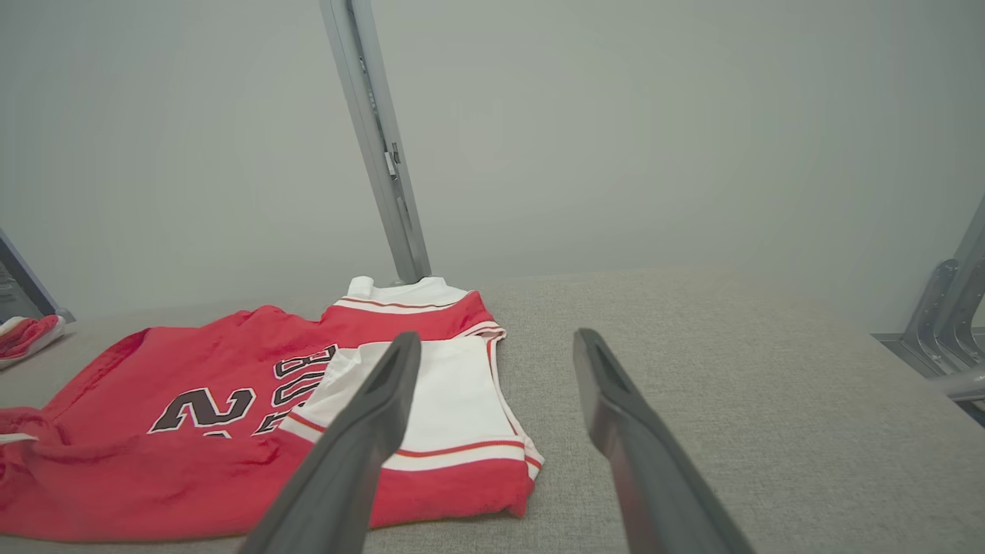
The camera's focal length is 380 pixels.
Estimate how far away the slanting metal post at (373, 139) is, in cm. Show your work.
Actual size: about 7.3 cm
Edge pixels: (359, 143), (398, 134)
Size in pixels = sqrt((398 - 359)^2 + (143 - 134)^2) = 40 px
Distance = focal length * actual size / size in pixels = 380 * 7.3 / 40 = 69.3 cm
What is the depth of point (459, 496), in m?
0.205
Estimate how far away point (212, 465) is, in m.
0.235
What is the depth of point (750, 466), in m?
0.218
